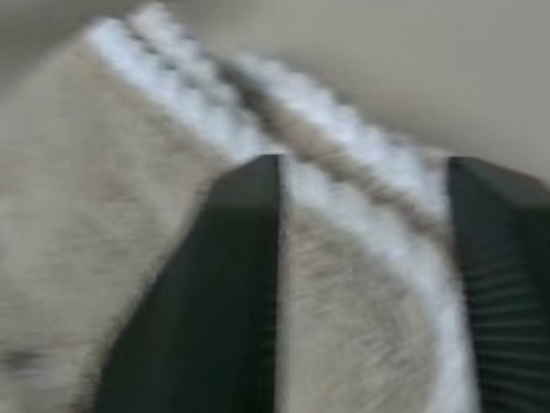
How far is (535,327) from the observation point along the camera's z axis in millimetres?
70

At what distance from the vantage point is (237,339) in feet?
0.223

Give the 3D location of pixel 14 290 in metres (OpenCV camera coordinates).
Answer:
(-0.072, 0.023, 0.219)

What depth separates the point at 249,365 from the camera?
6.7cm

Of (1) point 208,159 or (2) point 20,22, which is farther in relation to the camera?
(2) point 20,22

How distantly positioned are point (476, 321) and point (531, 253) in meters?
0.013

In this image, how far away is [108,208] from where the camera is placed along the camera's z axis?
0.720 ft

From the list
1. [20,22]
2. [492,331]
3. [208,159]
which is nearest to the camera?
[492,331]

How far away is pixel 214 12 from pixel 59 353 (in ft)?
0.416

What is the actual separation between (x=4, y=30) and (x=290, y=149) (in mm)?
153

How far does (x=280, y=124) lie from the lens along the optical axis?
219mm

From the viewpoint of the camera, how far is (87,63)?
256 millimetres

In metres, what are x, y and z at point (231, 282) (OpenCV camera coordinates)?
(-0.004, 0.007, 0.073)

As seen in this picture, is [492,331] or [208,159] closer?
[492,331]

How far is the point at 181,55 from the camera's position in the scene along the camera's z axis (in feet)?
0.794

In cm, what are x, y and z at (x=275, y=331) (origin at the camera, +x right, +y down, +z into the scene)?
(0.0, 1.1, 7.2)

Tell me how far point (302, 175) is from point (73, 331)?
7.1 centimetres

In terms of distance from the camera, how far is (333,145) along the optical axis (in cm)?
20.7

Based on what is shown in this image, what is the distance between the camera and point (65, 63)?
0.860 ft

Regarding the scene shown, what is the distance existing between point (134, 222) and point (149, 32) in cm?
7.4

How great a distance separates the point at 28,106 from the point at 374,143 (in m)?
0.124

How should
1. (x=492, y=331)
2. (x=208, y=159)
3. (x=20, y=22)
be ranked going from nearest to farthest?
1. (x=492, y=331)
2. (x=208, y=159)
3. (x=20, y=22)
